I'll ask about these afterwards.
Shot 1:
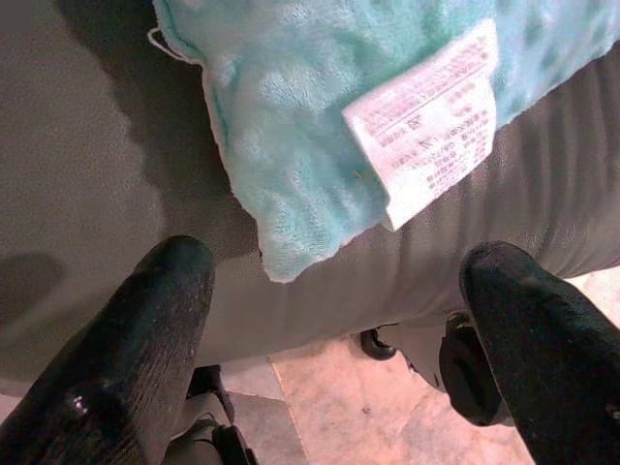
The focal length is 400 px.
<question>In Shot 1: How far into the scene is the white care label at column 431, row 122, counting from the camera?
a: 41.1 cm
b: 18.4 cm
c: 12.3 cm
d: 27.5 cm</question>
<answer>c</answer>
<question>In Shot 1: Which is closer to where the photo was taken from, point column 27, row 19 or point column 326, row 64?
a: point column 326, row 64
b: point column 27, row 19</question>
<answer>a</answer>
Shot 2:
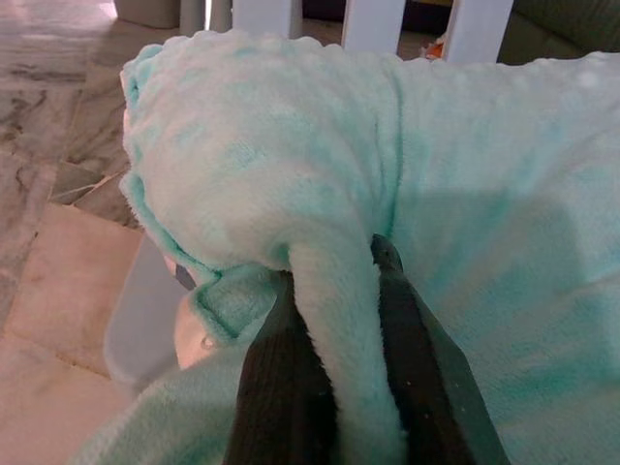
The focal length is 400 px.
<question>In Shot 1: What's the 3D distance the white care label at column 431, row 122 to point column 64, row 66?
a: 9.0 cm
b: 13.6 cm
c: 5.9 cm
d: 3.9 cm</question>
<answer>b</answer>
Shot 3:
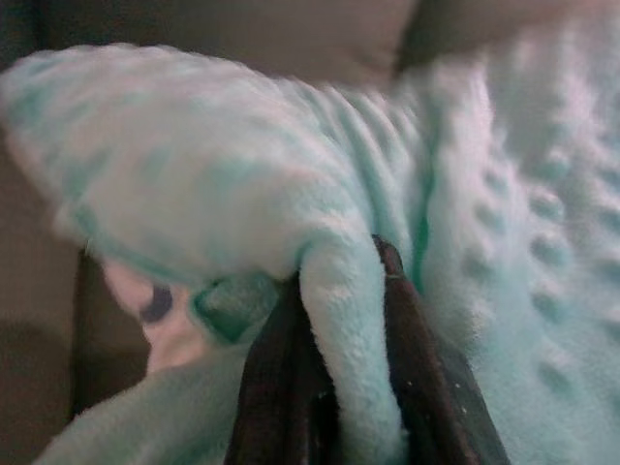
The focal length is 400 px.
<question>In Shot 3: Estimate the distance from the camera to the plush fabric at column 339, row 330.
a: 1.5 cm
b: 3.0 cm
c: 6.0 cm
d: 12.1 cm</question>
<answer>c</answer>
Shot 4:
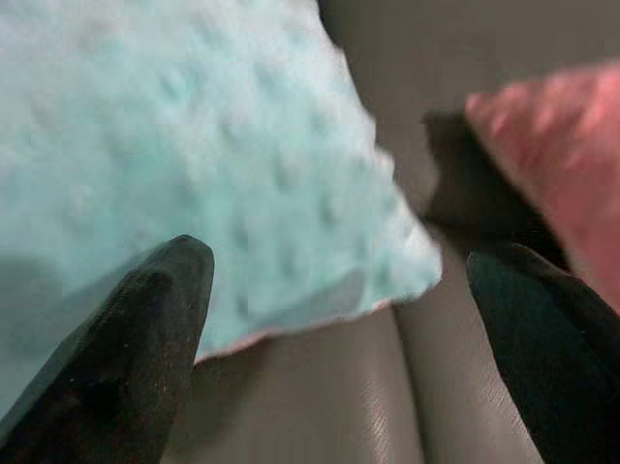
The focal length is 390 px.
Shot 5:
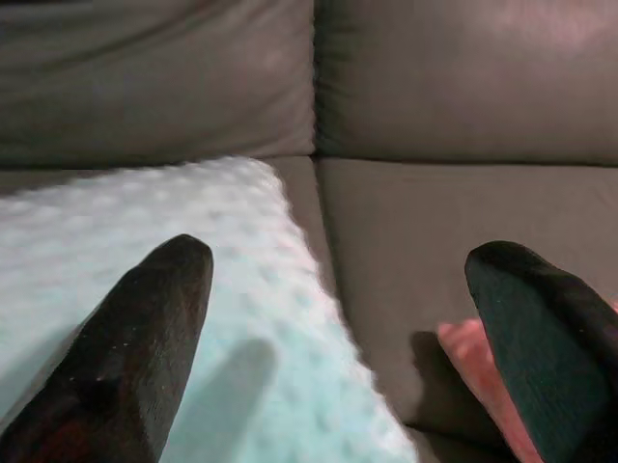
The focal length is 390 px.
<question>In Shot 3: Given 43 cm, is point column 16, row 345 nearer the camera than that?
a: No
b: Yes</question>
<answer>b</answer>
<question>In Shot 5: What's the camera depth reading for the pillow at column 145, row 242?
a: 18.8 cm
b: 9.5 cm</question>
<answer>a</answer>
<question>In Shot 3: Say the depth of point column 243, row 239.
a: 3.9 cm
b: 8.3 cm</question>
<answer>b</answer>
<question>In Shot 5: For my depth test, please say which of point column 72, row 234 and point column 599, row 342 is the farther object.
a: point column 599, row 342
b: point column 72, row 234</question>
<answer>b</answer>
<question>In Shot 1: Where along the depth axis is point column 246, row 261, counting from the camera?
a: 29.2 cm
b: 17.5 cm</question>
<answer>b</answer>
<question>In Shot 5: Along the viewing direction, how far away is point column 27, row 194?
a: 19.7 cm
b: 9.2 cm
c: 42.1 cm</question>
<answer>a</answer>
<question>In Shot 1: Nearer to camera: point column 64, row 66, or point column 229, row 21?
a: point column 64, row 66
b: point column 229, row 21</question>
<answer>b</answer>
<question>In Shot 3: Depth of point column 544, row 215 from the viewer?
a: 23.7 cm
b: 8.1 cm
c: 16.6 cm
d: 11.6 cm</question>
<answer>d</answer>
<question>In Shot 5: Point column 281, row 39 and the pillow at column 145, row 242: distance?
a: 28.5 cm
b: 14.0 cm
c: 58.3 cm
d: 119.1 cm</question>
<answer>a</answer>
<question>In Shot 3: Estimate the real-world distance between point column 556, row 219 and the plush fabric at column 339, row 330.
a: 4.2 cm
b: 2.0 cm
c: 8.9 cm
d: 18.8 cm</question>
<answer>c</answer>
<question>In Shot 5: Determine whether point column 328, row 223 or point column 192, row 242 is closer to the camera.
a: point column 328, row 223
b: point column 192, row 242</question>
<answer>b</answer>
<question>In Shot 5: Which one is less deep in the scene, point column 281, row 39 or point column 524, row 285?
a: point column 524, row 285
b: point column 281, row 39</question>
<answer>a</answer>
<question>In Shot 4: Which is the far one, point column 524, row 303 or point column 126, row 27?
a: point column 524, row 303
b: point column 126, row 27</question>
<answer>b</answer>
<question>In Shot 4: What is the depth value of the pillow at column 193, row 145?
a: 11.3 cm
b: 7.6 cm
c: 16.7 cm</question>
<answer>a</answer>
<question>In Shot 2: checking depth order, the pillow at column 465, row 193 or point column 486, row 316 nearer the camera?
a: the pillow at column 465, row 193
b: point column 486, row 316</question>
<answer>b</answer>
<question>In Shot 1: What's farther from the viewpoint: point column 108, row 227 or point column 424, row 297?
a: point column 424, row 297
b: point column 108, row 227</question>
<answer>a</answer>
